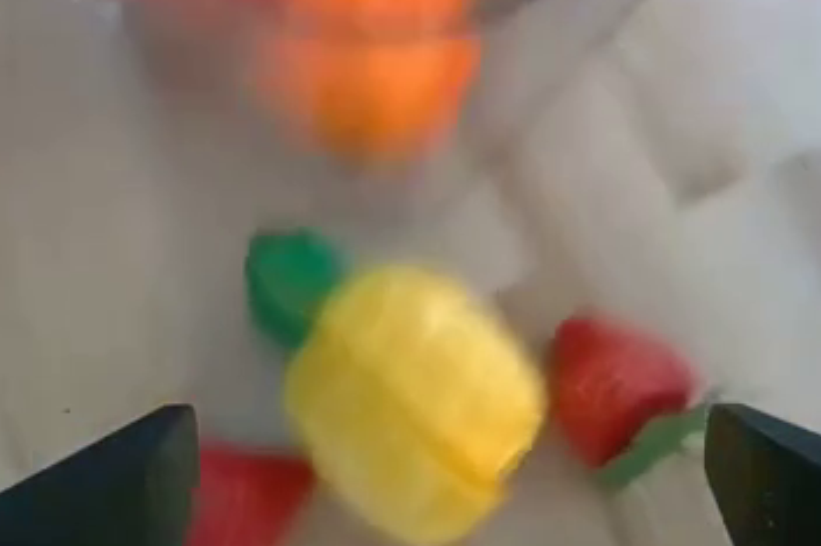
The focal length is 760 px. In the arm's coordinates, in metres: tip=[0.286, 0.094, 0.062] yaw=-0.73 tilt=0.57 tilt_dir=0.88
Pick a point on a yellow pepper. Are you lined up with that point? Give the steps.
Yellow pepper: pixel (411, 402)
Where the gripper would land: (466, 445)
Gap right in the image ≈ -0.010 m
Gap up in the image ≈ 0.008 m
Image right, in the arm's axes = (cos(yaw), sin(yaw)) = (cos(-0.73), sin(-0.73)) = (0.745, -0.667)
Image up, in the arm's axes = (-sin(yaw), cos(yaw)) = (0.667, 0.745)
Move = gap right × image right + gap up × image up = -0.010 × (0.745, -0.667) + 0.008 × (0.667, 0.745) = (-0.002, 0.013) m
Goal = tip + move = (0.286, 0.094) + (-0.002, 0.013) = (0.284, 0.107) m
Distance to move = √((-0.002)² + 0.013²) = 0.013 m
Lined up (within 0.02 m)? 0.013 < 0.02, so yes
